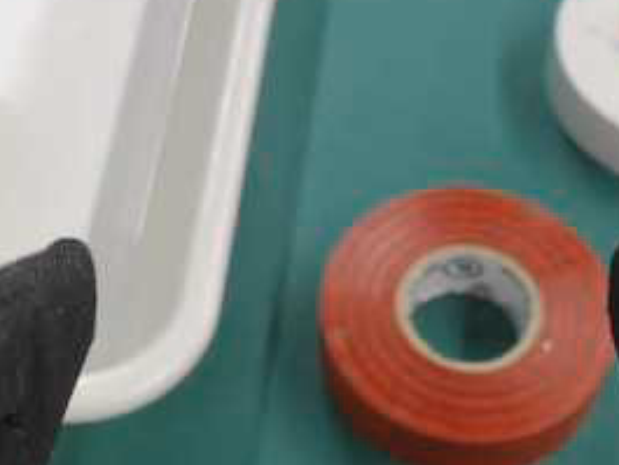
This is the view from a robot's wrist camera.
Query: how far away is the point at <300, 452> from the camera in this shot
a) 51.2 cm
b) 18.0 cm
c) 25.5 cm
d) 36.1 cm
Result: d
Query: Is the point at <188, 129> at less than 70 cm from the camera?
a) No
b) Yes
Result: b
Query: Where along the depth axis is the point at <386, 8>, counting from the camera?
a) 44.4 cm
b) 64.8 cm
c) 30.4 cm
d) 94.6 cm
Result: a
